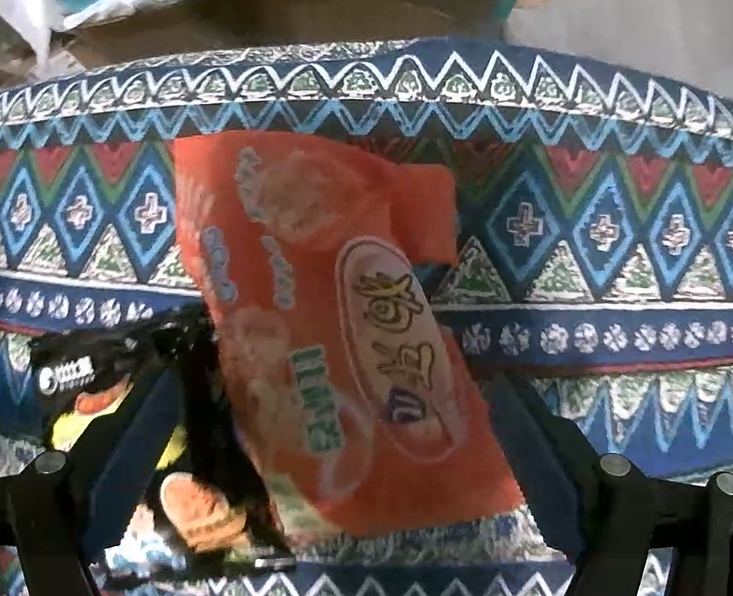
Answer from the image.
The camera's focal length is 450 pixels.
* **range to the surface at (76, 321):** 0.167 m
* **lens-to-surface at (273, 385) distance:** 0.131 m
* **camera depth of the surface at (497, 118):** 0.147 m
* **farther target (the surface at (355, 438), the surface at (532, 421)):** the surface at (355, 438)
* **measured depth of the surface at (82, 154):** 0.167 m
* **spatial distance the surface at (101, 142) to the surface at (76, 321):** 0.082 m
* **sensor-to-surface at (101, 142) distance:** 0.166 m
